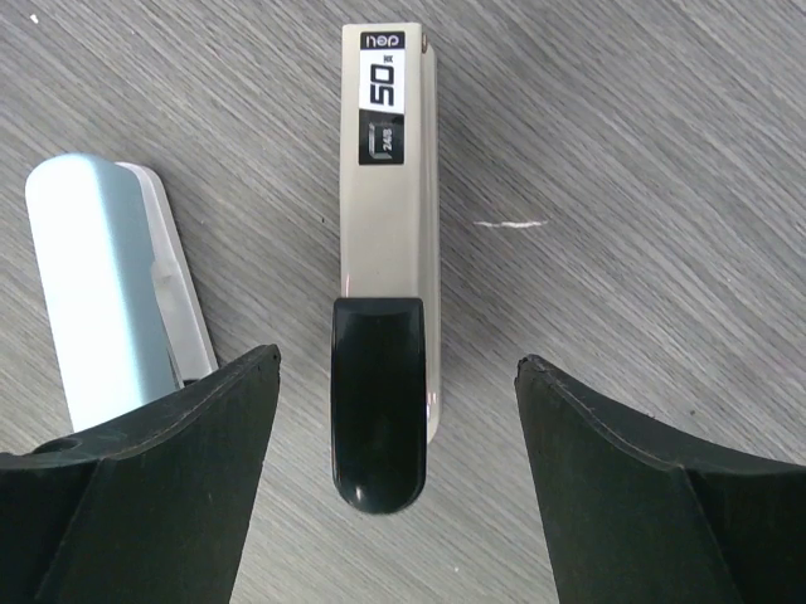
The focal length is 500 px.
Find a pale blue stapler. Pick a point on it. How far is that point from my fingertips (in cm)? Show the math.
Where the fingertips would meet: pixel (395, 361), depth ~ 14.9 cm
Pale blue stapler: pixel (107, 296), depth ~ 15.0 cm
Ahead = object depth - fingertip depth = 15.0 - 14.9 = 0.1 cm
Right of the fingertips ~ -8.9 cm
Down from the fingertips ~ -2.0 cm
Distance = sqrt(ahead**2 + right**2 + down**2) = sqrt(0.1**2 + (-8.9)**2 + (-2.0)**2) = 9.1 cm
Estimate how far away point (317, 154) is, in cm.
18.1
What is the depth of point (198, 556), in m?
0.093
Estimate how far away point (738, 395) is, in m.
0.188
